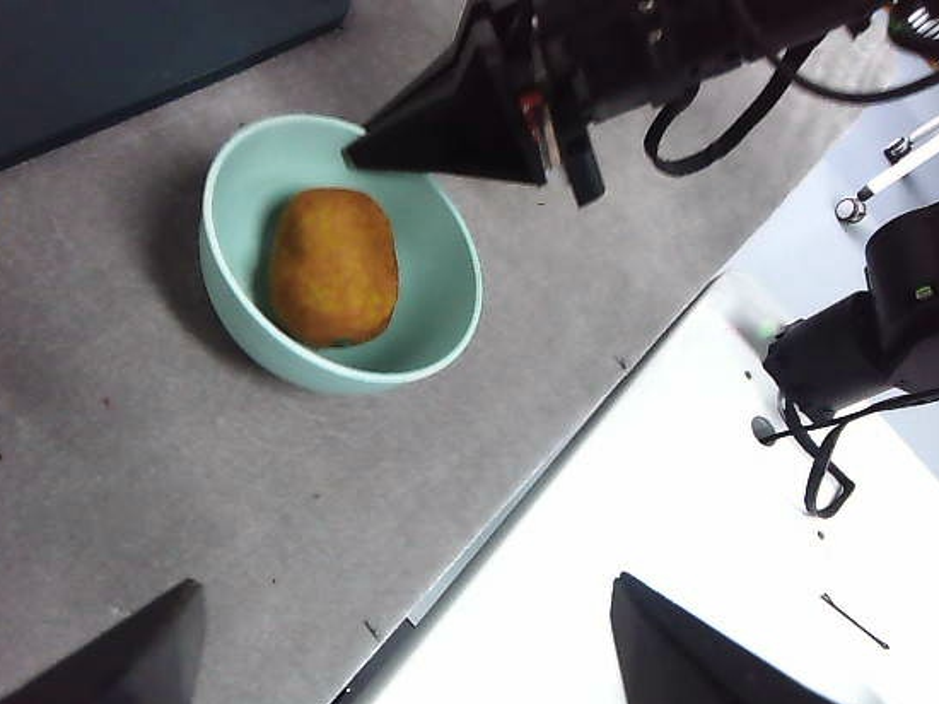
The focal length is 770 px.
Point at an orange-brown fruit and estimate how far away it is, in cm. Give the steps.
Position in the image: (333, 264)
Edges: (329, 187), (329, 346)
Apparent size = 346 - 187 = 159 px
Actual size: about 7.0 cm
Depth = focal length * actual size / apparent size = 770 * 7.0 / 159 = 33.9 cm
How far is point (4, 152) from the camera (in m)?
0.316
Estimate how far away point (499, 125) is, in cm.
31.1
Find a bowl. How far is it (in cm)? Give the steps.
Position in the image: (432, 291)
Edges: (340, 118), (340, 393)
Apparent size = 393 - 118 = 275 px
Actual size: about 11.7 cm
Depth = focal length * actual size / apparent size = 770 * 11.7 / 275 = 32.8 cm
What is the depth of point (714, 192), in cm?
54.9
